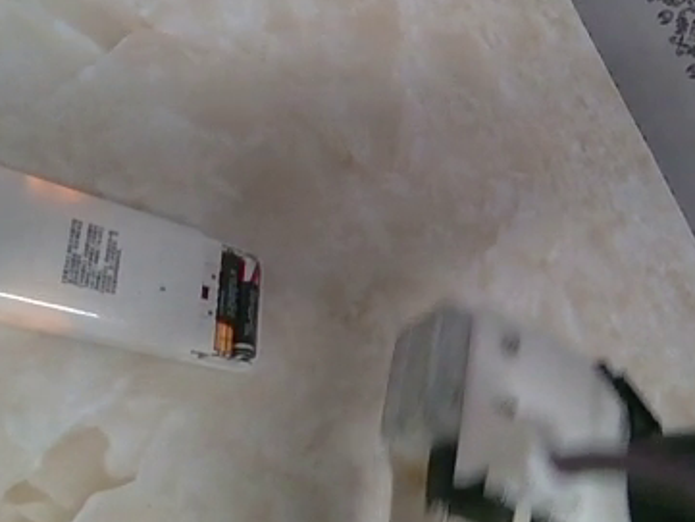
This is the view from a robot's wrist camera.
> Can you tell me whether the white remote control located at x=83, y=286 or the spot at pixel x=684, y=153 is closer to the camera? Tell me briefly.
I'd say the white remote control located at x=83, y=286.
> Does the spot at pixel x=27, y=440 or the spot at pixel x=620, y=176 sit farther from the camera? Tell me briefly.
The spot at pixel x=620, y=176, I'd say.
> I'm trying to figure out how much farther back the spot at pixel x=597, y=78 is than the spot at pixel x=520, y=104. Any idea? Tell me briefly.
The spot at pixel x=597, y=78 is 106mm farther back.
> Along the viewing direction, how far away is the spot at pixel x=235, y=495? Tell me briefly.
Roughly 308mm from the viewpoint.
